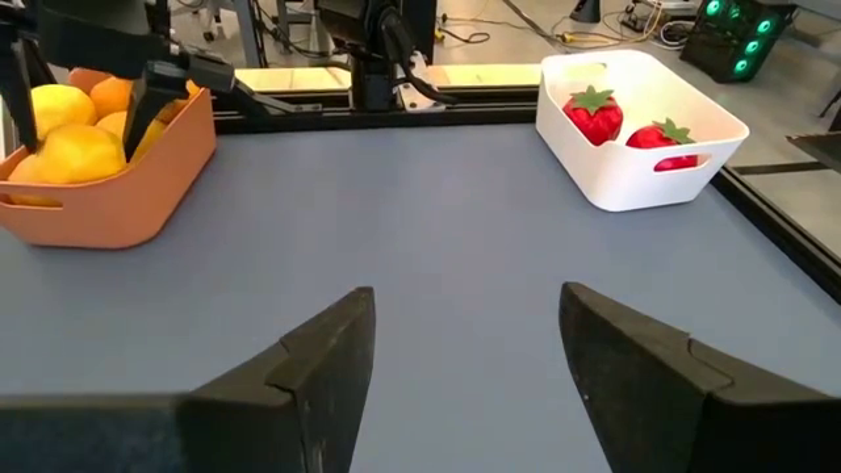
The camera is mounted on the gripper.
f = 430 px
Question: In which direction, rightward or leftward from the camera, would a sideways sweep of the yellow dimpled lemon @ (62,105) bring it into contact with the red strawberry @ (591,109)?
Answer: rightward

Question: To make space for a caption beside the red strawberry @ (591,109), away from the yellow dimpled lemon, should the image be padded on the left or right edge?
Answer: right

